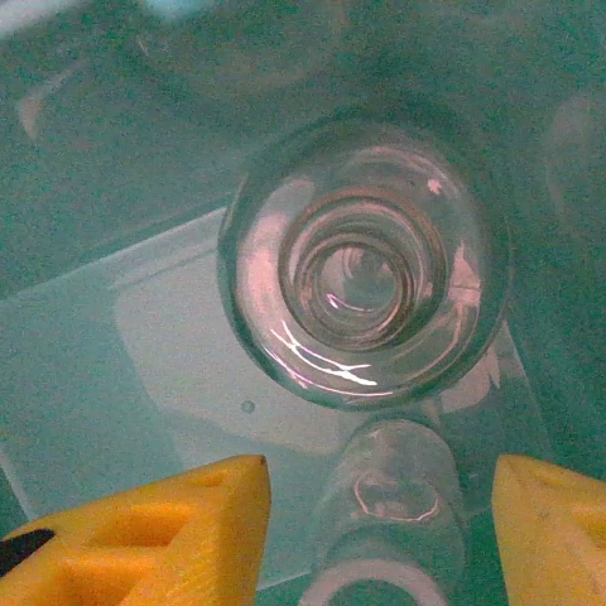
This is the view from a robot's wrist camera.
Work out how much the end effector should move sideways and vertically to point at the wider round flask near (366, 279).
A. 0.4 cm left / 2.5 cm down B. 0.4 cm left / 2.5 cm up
B.
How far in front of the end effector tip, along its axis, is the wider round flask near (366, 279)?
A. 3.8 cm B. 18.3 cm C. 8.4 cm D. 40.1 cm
A.
